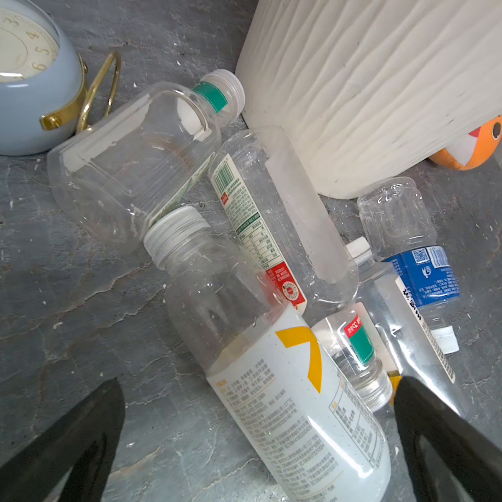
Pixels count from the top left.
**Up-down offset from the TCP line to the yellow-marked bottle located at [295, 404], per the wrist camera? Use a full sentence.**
Aligning the fingers with the yellow-marked bottle located at [295, 404], as seen in the wrist camera, takes a vertical move of 4.8 cm down.

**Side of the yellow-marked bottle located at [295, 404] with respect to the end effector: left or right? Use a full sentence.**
The lateral correction needed for the yellow-marked bottle located at [295, 404] is to the right.

